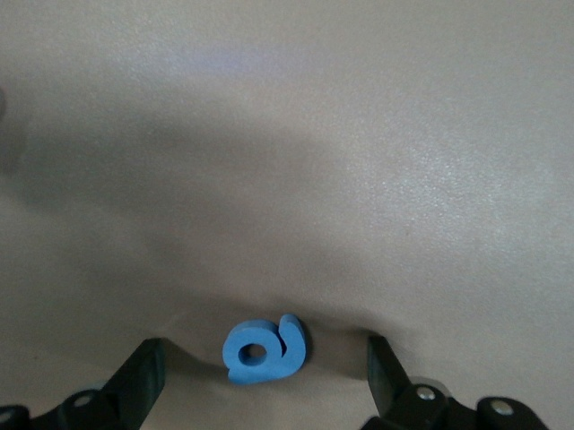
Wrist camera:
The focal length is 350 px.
[request] What distance is the blue Q-shaped letter @ (282,360) from the robot's fingertips (centimetres)? Tell me briefly.
[reply] Right now, the blue Q-shaped letter @ (282,360) is 2.8cm from the gripper tips.
